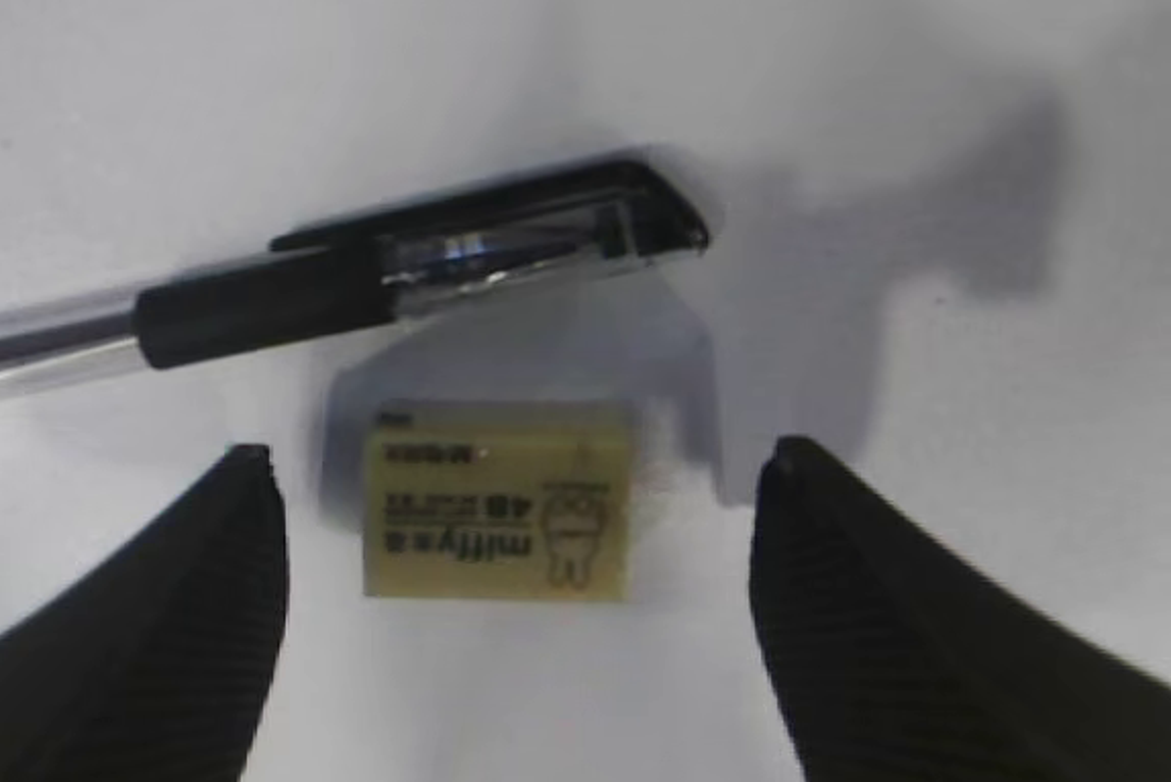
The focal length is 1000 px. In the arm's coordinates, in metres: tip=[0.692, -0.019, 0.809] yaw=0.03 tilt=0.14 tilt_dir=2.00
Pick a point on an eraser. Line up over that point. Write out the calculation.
Eraser: pixel (502, 501)
Going straight down, the gripper lands at: (512, 470)
Offset right in the picture ~ -0.001 m
Offset up in the picture ~ -0.003 m
Picture right, in the arm's axes = (cos(yaw), sin(yaw)) = (cos(0.03), sin(0.03)) = (1.000, 0.030)
Picture up, in the arm's axes = (-sin(yaw), cos(yaw)) = (-0.030, 1.000)
Move = offset right * picture right + offset up * picture up = -0.001 * (1.000, 0.030) + (-0.003) * (-0.030, 1.000) = (-0.001, -0.003) m
Target = tip + move = (0.692, -0.019) + (-0.001, -0.003) = (0.691, -0.022) m
Length of the move = sqrt((-0.001)**2 + (-0.003)**2) = 0.003 m
Lined up to begin with (within 0.02 m)? 0.003 < 0.02, so yes
